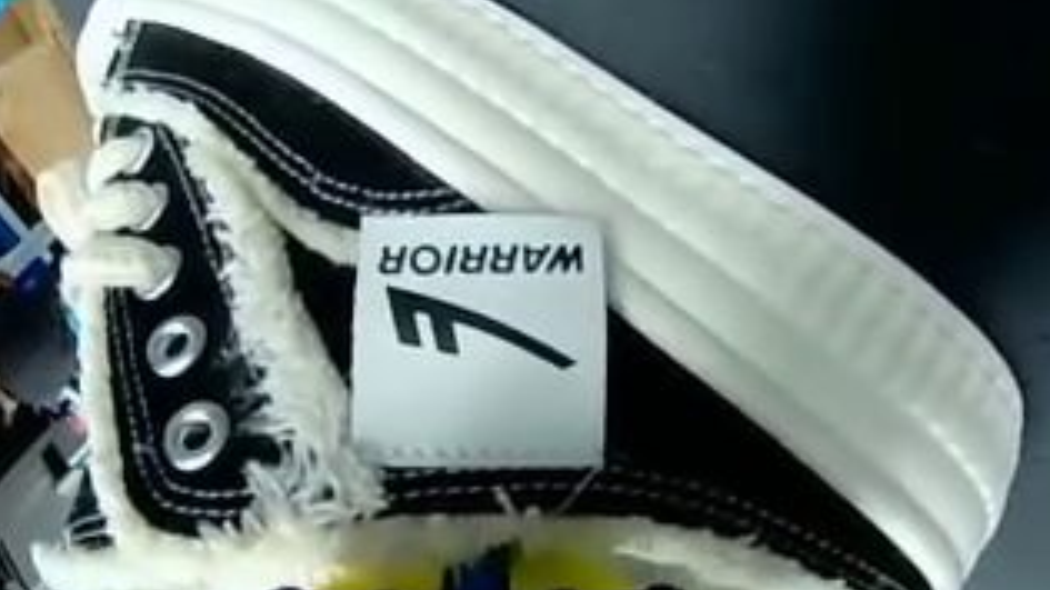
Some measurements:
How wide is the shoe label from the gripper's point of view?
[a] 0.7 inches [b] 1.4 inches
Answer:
[b]
